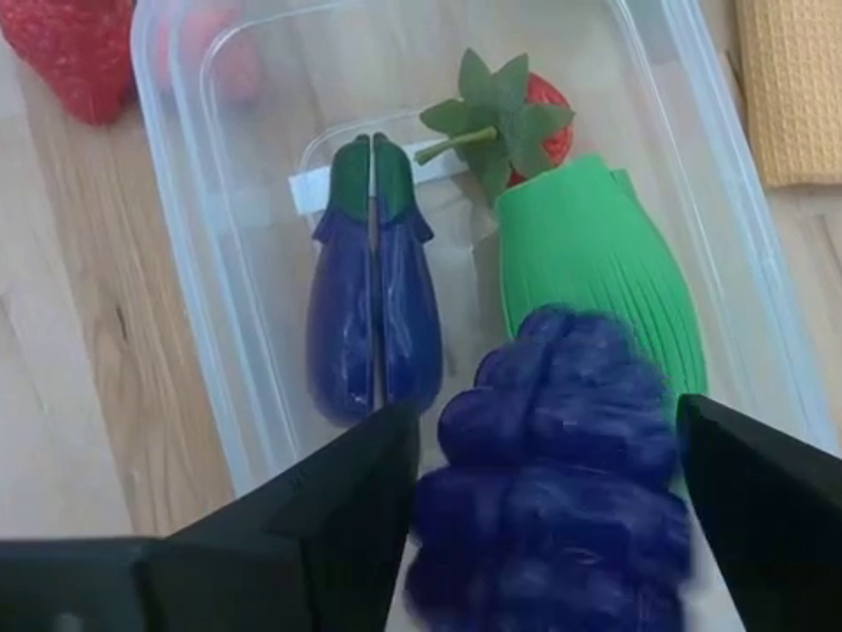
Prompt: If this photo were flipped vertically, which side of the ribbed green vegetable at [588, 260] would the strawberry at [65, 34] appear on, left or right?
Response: Left

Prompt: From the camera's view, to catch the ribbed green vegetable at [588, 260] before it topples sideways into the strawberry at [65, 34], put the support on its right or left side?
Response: Left

